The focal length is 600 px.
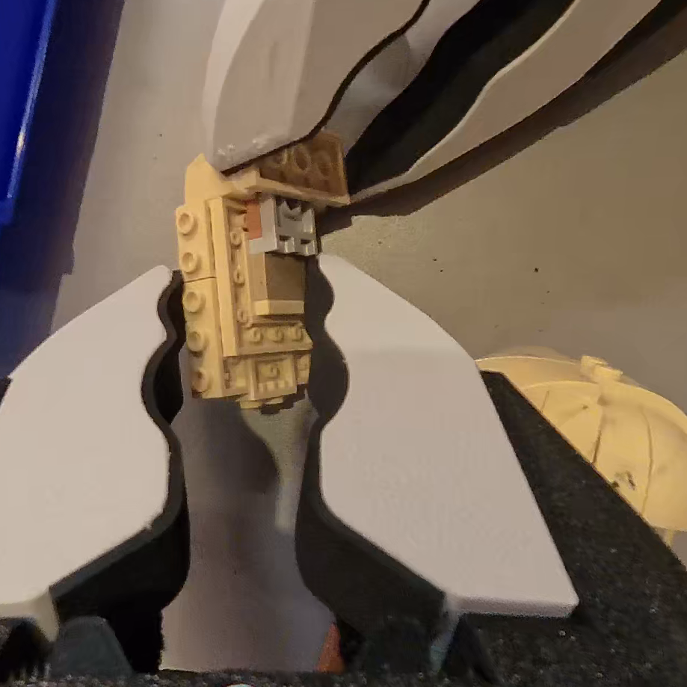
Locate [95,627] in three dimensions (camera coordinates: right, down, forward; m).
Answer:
(-0.025, 0.028, 0.058)

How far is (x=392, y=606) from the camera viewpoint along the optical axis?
70mm

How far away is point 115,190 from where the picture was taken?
15.2 cm

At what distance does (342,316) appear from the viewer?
0.11 meters

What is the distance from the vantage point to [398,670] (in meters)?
0.06

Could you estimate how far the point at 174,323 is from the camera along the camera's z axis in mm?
117

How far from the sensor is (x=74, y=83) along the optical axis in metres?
0.15

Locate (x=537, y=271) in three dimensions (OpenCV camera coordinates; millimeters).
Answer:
(45, -18, 156)

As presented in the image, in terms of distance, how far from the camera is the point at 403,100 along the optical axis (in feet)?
0.43

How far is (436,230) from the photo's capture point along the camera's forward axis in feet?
0.51

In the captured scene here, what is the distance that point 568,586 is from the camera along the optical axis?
0.231 feet
